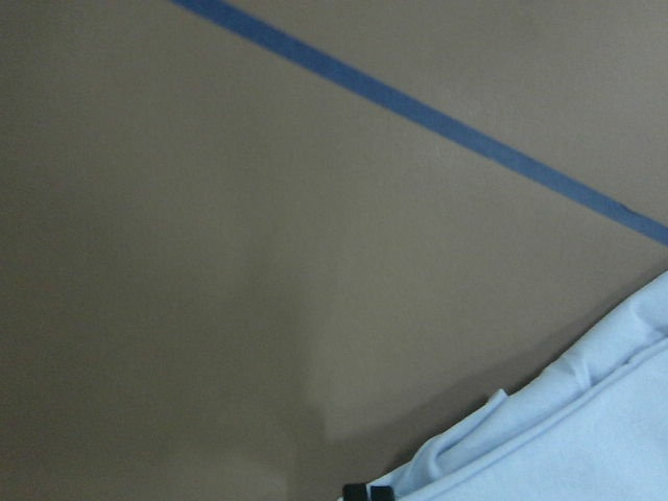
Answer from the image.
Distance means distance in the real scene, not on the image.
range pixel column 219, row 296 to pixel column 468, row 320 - 108 mm
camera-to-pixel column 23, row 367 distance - 161 mm
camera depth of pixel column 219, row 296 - 182 mm
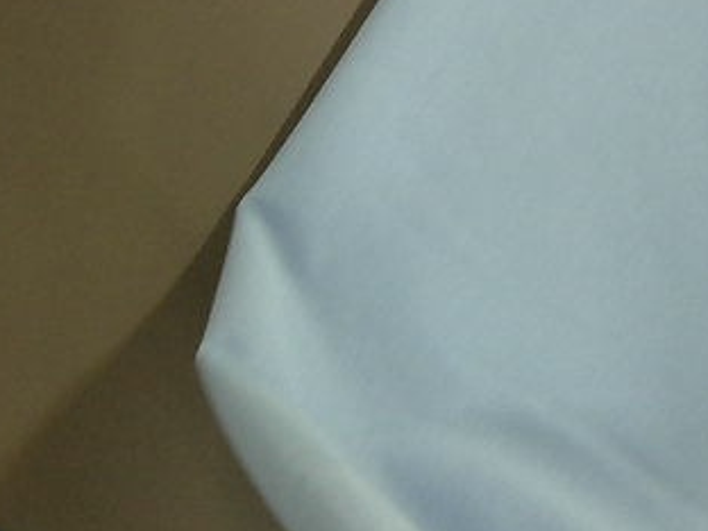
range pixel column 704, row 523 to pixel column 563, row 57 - 165 mm
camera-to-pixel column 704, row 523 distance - 363 mm
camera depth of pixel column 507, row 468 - 335 mm
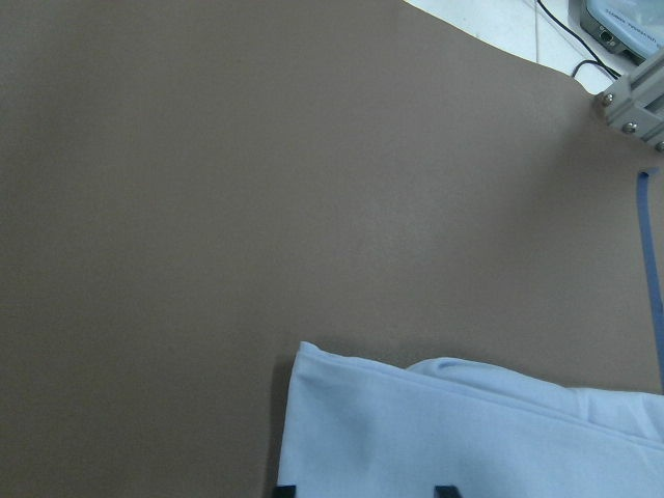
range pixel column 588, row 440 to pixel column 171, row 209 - 221 mm
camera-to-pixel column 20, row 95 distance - 202 mm
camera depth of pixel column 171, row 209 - 205 mm
